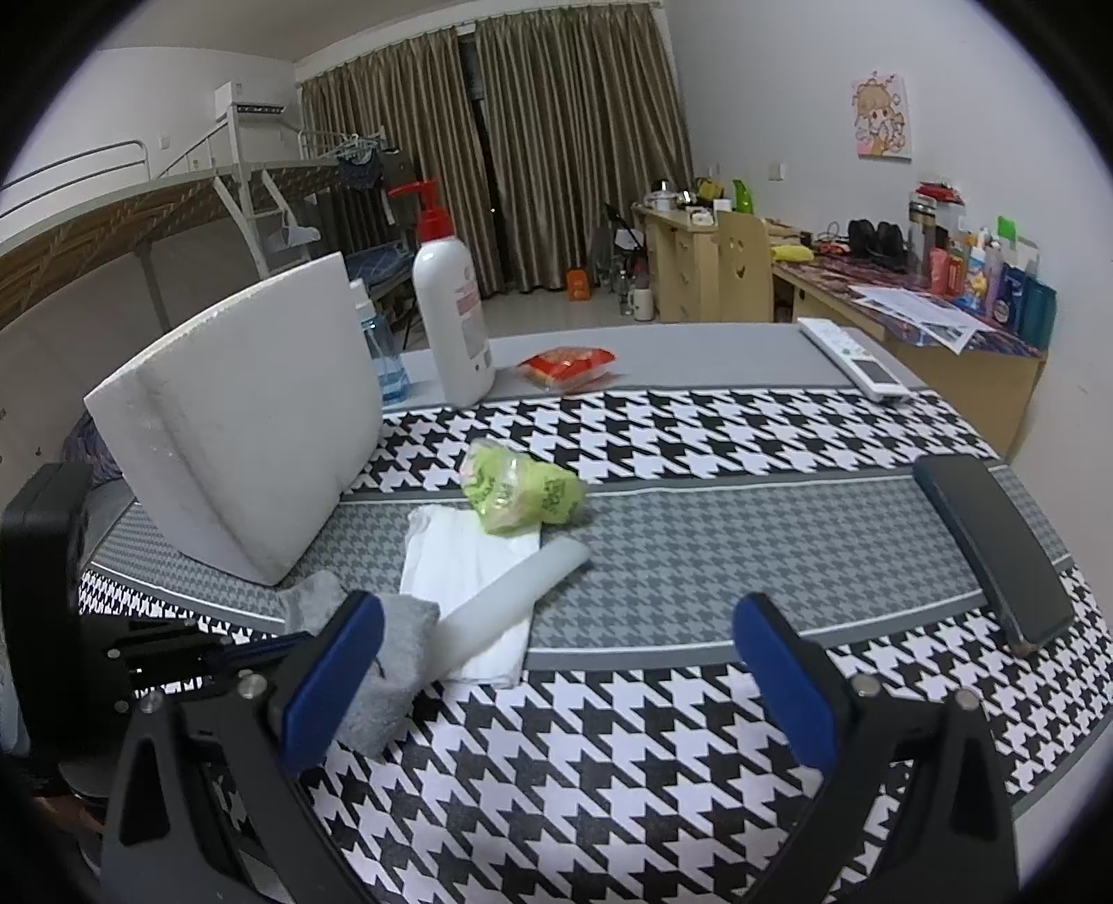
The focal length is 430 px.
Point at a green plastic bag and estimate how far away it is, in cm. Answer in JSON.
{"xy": [515, 491], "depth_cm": 21.9}
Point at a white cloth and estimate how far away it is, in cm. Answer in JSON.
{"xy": [453, 557], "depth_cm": 21.6}
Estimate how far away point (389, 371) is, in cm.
39.0
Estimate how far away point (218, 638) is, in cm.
15.2
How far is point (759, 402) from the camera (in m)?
0.316
